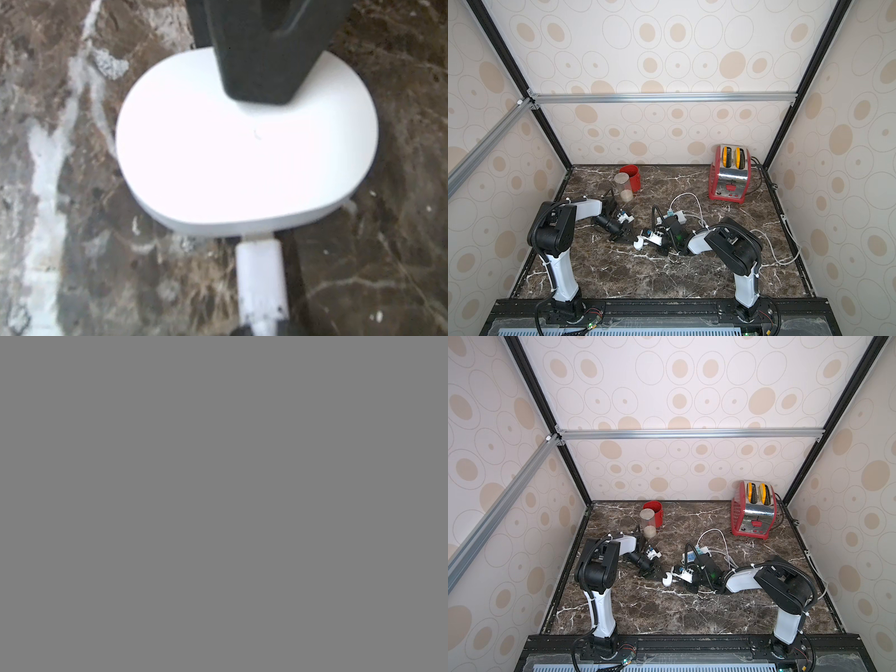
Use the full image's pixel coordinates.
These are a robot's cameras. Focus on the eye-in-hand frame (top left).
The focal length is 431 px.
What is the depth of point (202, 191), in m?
0.091
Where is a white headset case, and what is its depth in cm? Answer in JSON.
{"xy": [248, 150], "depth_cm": 9.3}
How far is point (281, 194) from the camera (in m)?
0.092
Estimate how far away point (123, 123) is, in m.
0.097
